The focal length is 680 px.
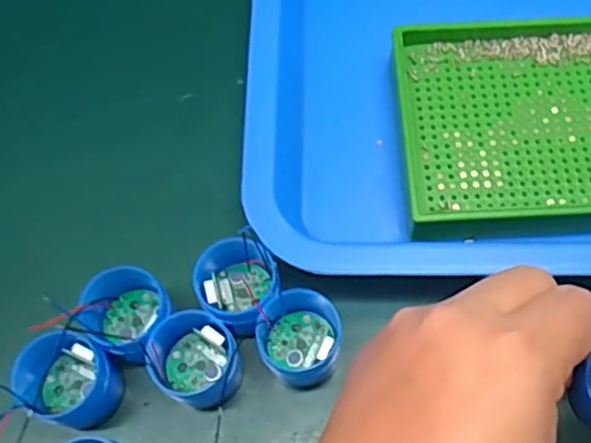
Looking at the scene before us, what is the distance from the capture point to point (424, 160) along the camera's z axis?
27.0cm

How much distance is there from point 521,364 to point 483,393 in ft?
0.042

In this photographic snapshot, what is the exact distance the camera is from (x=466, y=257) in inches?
9.75

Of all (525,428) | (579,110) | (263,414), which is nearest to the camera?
(525,428)

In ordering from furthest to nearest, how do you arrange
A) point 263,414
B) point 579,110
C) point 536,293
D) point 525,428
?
point 579,110 → point 263,414 → point 536,293 → point 525,428

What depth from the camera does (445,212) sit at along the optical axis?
0.845 ft

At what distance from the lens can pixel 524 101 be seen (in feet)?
0.912

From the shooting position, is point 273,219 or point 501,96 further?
point 501,96

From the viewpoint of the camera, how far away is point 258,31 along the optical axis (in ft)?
0.953

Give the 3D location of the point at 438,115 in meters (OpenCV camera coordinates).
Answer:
(0.059, -0.044, 0.278)

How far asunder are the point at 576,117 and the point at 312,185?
0.368 ft

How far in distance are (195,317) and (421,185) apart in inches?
3.95

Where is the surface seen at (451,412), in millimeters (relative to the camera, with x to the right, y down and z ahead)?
(41, 51, 179)

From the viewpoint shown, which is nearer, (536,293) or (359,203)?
(536,293)

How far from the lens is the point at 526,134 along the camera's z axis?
272 millimetres

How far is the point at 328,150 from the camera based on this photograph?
29.2cm

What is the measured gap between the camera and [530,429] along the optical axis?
0.175 m

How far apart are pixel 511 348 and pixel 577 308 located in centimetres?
3.4

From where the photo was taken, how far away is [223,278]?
263 mm

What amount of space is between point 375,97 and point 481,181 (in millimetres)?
68

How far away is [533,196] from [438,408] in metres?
0.114

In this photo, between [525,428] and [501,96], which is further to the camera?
[501,96]

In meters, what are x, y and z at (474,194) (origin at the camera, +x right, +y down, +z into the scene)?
(0.070, -0.011, 0.262)
